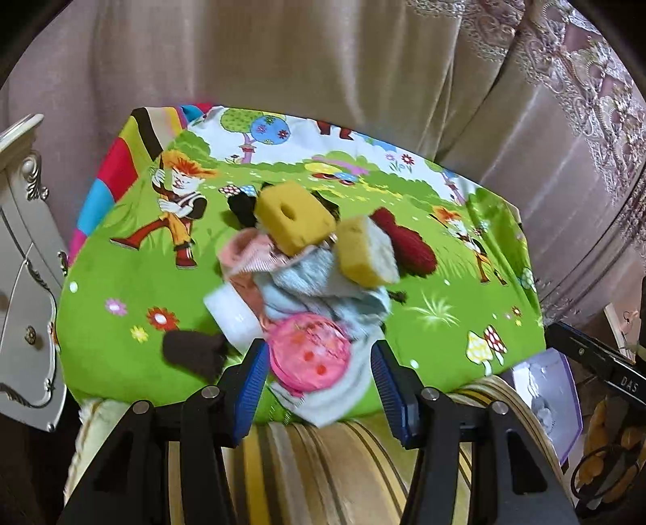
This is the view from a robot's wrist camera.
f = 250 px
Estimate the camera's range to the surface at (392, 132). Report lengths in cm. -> 58.6 cm
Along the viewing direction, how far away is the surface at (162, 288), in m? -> 0.233 m
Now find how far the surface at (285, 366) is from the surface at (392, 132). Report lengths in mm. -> 660 mm
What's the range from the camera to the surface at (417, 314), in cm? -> 31.4 cm
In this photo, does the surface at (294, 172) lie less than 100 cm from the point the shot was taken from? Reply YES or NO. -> YES
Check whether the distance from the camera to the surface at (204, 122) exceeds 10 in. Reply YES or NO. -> YES
